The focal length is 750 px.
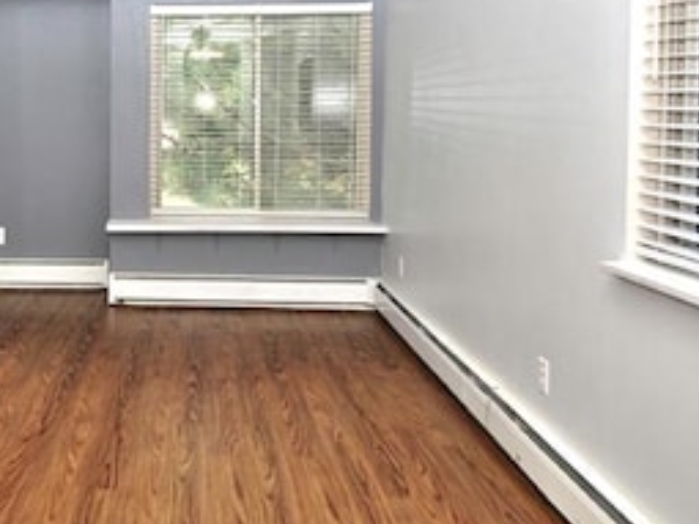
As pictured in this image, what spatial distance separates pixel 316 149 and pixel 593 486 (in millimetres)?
3006

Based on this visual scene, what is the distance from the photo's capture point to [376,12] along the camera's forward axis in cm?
499

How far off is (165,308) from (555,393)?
2.87 metres

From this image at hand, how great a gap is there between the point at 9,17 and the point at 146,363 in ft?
9.43

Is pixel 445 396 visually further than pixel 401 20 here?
No

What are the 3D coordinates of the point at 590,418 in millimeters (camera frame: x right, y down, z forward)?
(695, 455, 2679)

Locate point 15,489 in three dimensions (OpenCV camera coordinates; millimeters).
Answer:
(-1158, 794, 2527)

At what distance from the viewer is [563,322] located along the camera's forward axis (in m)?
2.83

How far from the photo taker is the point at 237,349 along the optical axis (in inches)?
169

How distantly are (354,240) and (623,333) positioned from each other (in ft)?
9.37

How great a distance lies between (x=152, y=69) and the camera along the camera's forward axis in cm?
481

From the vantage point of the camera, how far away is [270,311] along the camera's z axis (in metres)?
5.14

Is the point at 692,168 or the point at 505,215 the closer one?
the point at 692,168

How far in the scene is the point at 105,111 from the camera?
5209mm

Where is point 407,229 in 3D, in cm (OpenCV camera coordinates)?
(30, -22, 468)

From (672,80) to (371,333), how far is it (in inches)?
110

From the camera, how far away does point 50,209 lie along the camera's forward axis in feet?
17.2

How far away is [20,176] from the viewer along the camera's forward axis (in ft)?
16.9

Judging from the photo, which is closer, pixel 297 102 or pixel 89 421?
pixel 89 421

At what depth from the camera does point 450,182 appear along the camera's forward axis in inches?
154

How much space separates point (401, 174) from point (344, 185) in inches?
22.2

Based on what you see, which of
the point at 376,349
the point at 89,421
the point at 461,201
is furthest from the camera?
the point at 376,349

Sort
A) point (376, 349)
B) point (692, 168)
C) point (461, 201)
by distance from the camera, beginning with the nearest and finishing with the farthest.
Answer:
point (692, 168), point (461, 201), point (376, 349)
